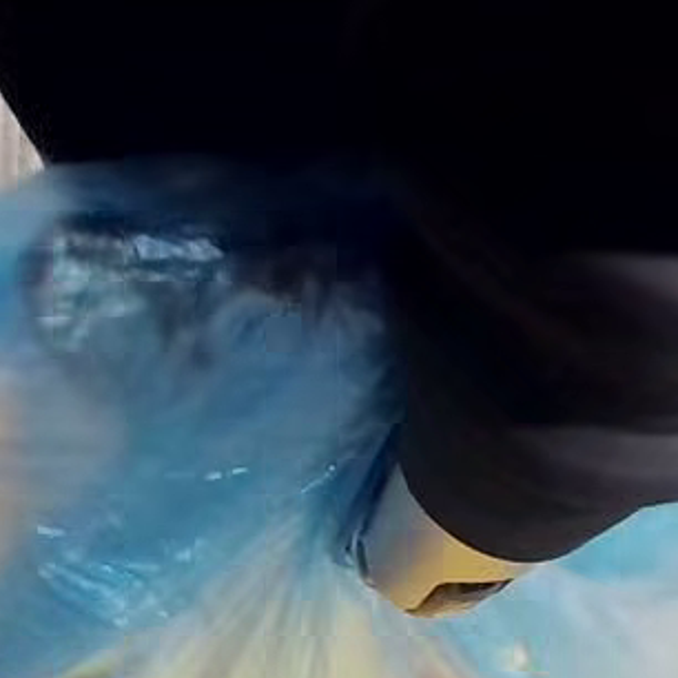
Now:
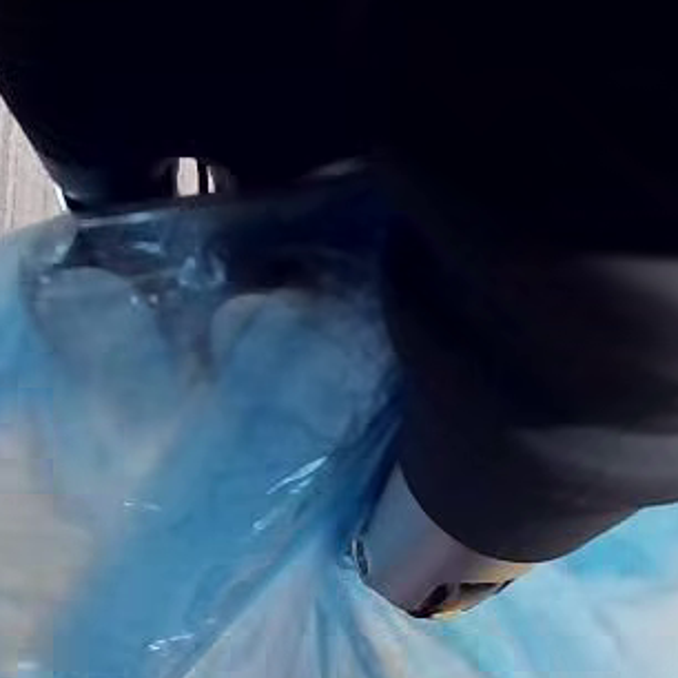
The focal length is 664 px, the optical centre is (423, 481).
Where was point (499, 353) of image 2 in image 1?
on the gripper
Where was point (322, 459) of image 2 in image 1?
moved
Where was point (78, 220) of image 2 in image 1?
on the gripper
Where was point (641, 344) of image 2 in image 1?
on the gripper
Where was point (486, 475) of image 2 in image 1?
on the gripper
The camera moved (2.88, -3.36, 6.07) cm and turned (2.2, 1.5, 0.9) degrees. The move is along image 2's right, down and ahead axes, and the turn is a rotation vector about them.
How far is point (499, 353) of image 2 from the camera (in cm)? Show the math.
In image 1: it moves with the camera, so can't triangulate
Estimated depth ≈ 6.5 cm
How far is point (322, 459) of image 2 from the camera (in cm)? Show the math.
In image 1: it moved, so can't triangulate
Estimated depth ≈ 9.1 cm
